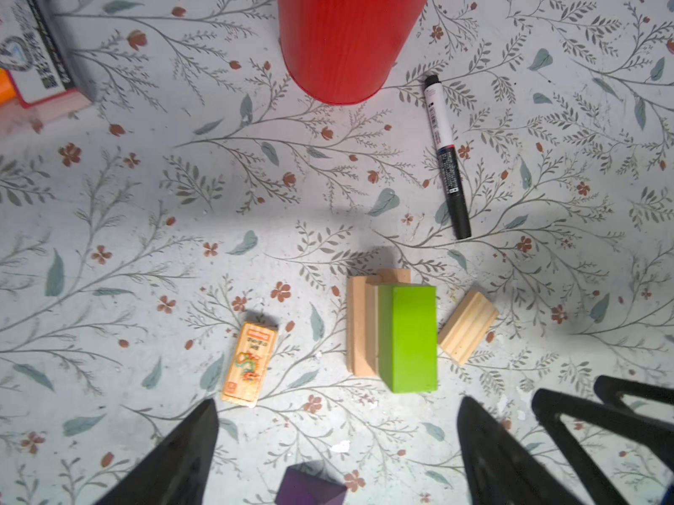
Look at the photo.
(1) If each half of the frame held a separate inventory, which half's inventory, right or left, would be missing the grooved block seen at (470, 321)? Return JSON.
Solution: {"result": "left"}
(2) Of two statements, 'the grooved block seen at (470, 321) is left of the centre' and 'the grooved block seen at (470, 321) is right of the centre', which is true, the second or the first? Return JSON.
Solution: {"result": "the second"}
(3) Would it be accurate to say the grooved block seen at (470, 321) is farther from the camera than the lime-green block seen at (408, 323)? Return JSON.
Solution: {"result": "yes"}
